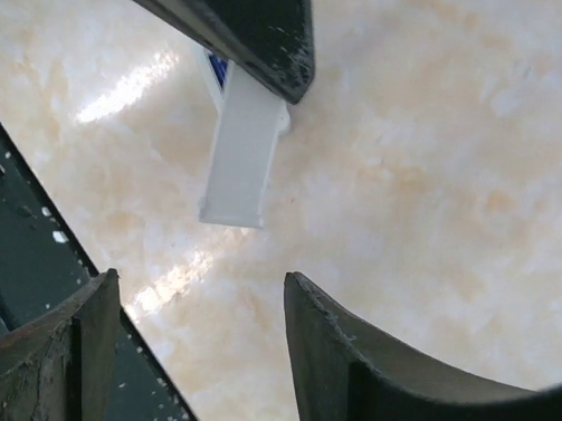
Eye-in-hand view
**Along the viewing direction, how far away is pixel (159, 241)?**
0.282 metres.

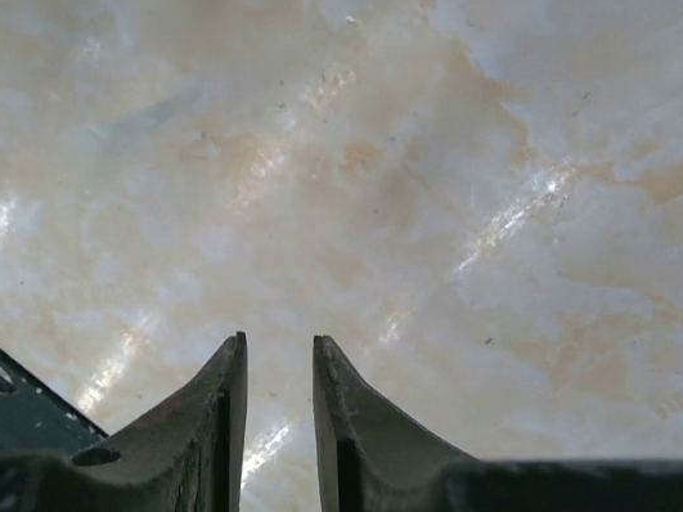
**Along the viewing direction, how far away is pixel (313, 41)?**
0.210 metres.

